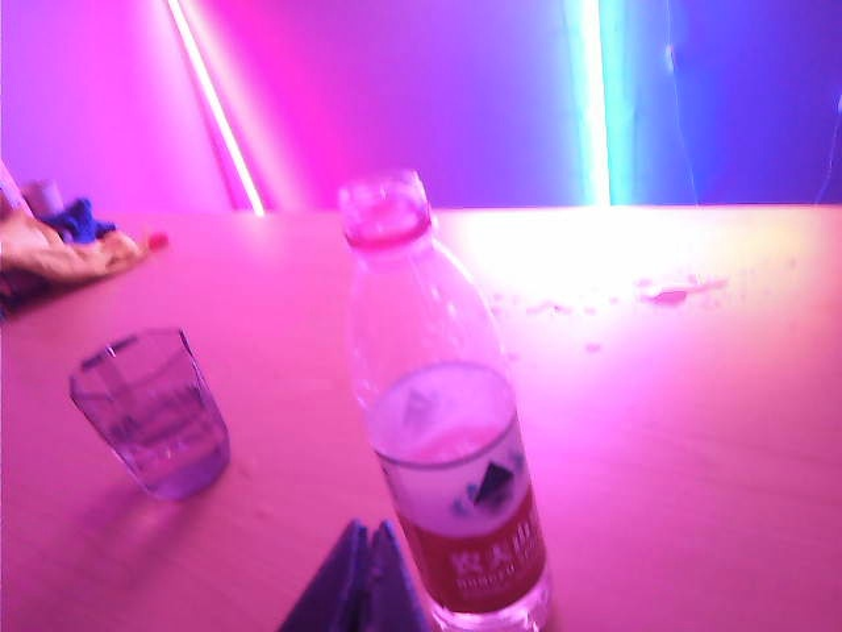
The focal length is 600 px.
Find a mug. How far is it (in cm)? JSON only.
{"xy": [151, 412], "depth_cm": 39.8}
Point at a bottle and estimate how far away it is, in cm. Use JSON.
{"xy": [447, 436], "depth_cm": 22.8}
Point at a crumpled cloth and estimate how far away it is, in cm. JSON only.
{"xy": [53, 242], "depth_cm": 92.5}
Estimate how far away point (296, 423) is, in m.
0.490
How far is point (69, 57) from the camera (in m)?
1.868
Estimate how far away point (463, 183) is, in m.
2.093
